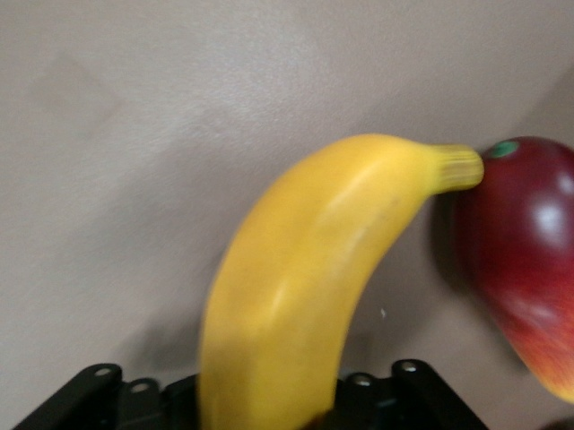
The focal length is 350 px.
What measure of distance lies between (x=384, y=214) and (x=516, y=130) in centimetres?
10.8

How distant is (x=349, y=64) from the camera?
15.0cm

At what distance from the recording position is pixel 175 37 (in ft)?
0.457

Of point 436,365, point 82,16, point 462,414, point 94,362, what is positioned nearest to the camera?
point 462,414

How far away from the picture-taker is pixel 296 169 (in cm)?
11.3

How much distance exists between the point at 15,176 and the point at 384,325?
0.574ft

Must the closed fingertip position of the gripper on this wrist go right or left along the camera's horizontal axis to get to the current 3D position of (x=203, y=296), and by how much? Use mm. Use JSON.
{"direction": "left", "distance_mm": 29}

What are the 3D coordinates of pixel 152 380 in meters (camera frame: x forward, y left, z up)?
(0.115, 0.046, -0.054)

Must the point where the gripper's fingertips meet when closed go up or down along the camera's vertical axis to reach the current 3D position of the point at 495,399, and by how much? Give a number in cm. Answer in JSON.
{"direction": "down", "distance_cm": 3.5}

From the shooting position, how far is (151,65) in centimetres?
14.0

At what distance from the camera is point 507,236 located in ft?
0.398

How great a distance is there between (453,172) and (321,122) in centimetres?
6.1

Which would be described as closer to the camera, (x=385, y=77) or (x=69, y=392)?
(x=69, y=392)

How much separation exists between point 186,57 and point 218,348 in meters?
0.113

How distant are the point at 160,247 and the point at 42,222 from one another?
49 mm

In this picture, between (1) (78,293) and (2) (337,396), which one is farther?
(1) (78,293)

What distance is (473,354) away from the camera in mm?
180

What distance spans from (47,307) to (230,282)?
99mm

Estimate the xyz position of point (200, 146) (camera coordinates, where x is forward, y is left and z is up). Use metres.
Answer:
(0.147, 0.038, 0.031)

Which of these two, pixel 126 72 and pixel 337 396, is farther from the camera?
pixel 126 72

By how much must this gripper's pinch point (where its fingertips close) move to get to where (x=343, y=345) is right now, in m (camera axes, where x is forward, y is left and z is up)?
(0.006, -0.037, 0.000)

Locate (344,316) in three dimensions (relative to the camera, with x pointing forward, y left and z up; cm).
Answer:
(10.3, -1.6, -2.9)

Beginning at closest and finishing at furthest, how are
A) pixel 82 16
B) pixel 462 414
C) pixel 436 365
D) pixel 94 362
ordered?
pixel 462 414, pixel 82 16, pixel 94 362, pixel 436 365

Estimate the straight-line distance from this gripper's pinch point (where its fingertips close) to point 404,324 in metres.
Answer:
0.069

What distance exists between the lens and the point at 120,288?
0.151 meters

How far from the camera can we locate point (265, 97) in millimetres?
148

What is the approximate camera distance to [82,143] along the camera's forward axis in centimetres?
14.1
